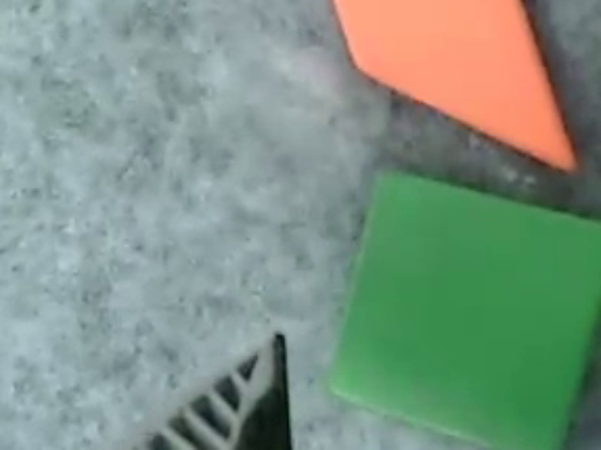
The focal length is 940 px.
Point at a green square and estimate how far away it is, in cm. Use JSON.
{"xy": [478, 296], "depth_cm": 13.4}
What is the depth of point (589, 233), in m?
0.130
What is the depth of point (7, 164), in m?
0.162
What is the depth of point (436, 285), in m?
0.135
